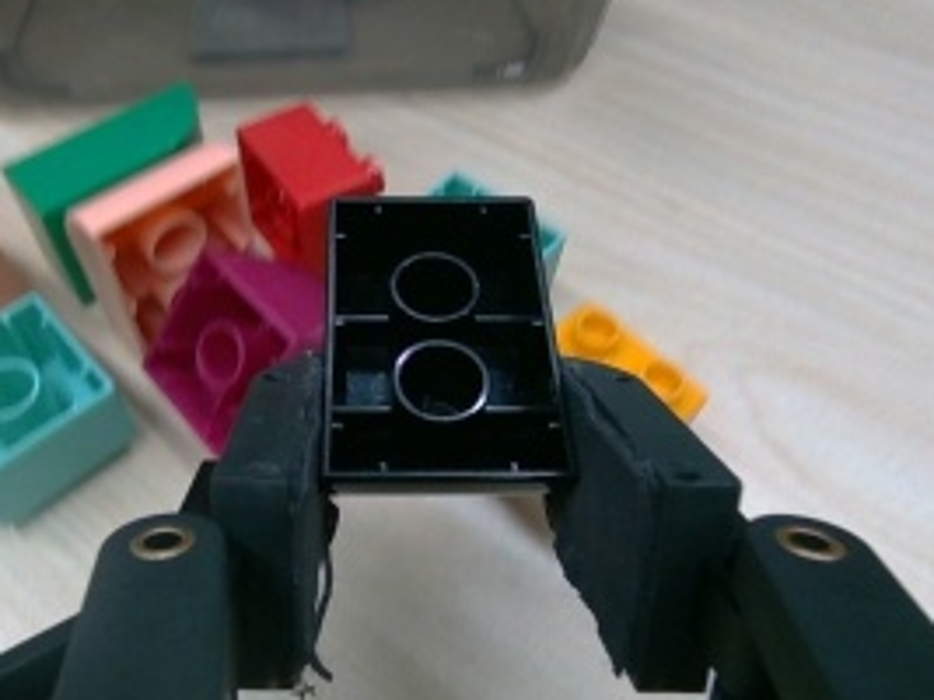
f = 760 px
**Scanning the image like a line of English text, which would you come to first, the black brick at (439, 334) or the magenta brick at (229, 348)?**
the magenta brick

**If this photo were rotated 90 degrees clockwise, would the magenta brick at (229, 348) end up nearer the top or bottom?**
top

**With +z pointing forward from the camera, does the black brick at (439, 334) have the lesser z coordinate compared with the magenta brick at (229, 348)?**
yes

